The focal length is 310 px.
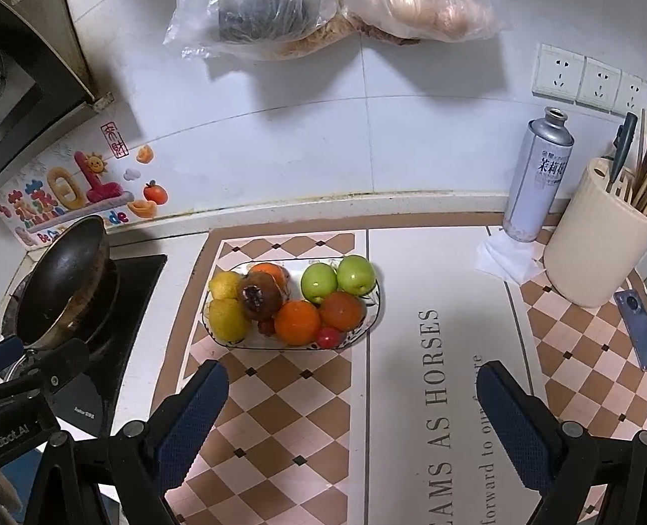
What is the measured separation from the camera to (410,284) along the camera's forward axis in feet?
1.541

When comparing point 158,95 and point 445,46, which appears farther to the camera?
point 158,95

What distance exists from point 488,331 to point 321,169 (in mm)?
379

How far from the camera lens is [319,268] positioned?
1.471 ft

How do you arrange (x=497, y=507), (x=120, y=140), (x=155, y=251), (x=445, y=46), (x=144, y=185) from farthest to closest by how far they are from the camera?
1. (x=155, y=251)
2. (x=144, y=185)
3. (x=120, y=140)
4. (x=445, y=46)
5. (x=497, y=507)

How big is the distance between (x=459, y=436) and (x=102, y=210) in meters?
0.856

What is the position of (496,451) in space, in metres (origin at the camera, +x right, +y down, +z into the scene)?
(0.208, 0.233, 0.284)

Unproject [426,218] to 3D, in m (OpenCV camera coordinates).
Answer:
(0.193, -0.083, 0.555)

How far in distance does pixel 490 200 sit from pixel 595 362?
355 mm

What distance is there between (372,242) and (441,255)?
0.124 m

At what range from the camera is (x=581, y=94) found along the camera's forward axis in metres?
0.314

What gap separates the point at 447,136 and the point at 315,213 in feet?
0.925

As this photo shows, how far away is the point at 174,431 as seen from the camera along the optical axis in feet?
0.233

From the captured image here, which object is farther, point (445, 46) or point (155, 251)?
point (155, 251)

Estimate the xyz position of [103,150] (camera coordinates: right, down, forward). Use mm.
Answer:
(-457, -232, 486)

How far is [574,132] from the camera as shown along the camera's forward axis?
373 millimetres

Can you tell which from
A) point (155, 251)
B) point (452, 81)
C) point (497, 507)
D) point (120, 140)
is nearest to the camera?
point (497, 507)

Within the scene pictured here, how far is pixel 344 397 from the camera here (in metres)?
0.375

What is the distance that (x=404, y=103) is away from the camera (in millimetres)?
411

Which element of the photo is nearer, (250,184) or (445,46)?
(445,46)

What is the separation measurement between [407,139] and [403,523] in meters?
0.546

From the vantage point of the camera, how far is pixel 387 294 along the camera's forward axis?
1.525 feet

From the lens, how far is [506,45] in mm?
300
